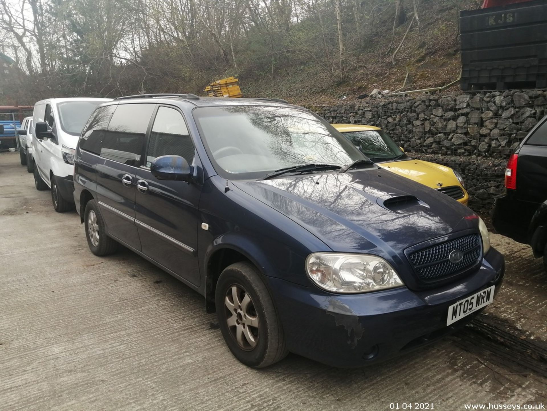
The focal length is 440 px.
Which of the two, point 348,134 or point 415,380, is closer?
point 415,380

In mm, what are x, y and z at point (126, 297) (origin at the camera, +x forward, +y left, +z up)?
(4250, 1402, -879)

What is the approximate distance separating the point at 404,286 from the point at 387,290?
12cm

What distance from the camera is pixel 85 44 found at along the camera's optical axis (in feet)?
78.9

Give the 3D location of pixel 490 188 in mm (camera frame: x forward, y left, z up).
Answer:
(7078, -3455, 265)

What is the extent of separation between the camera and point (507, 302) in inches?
156

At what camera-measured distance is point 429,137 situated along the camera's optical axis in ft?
29.2

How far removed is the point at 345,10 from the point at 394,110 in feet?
36.4

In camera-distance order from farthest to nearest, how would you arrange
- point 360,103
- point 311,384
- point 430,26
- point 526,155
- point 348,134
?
point 430,26
point 360,103
point 348,134
point 526,155
point 311,384

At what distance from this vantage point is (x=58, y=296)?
14.0ft

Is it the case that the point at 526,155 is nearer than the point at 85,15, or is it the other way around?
the point at 526,155

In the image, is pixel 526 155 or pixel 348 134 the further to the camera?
pixel 348 134

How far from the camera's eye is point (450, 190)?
5.94m

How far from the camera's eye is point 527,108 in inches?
290

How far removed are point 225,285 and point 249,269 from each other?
296 millimetres

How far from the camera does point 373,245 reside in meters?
2.56

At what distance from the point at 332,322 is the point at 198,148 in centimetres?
175

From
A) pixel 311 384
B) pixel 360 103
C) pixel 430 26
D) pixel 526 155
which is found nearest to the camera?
pixel 311 384

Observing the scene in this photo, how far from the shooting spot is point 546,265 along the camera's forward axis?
3.89 meters

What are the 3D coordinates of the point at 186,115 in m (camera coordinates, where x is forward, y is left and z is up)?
(3.69, 0.73, 0.75)

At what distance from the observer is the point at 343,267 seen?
97.9 inches

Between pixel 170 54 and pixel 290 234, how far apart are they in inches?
958

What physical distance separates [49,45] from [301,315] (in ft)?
99.3
